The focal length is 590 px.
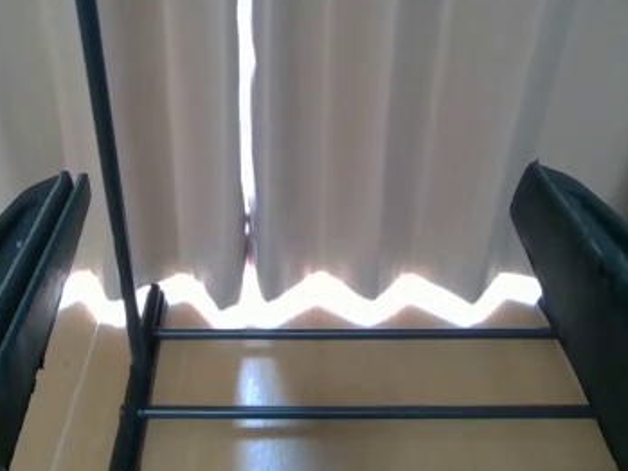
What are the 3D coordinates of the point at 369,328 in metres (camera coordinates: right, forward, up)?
(0.095, 1.073, -0.163)

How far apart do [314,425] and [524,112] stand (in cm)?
56.7

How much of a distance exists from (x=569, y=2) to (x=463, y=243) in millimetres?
416

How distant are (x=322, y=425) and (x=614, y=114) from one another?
64.7 centimetres

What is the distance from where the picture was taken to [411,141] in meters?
0.939

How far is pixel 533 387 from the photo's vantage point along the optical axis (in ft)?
3.312

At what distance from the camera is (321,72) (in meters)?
0.861

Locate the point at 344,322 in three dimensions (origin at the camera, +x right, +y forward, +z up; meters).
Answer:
(0.052, 1.091, -0.157)

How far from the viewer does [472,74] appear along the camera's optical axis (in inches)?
34.48

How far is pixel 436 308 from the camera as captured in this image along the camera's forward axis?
1.123 m

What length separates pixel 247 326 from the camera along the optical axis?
3.520 feet

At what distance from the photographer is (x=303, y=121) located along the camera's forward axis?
0.906 m

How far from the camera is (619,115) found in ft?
3.063

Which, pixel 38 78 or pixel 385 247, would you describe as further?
pixel 385 247

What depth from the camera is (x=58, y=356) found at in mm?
992

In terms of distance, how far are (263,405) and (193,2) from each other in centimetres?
61.7

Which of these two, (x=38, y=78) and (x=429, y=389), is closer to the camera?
(x=38, y=78)

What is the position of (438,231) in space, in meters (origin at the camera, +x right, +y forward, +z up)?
(0.212, 1.059, 0.009)

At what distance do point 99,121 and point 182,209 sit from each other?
1.172ft

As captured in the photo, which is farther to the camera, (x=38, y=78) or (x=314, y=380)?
(x=314, y=380)

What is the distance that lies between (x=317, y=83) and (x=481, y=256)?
43.2 centimetres
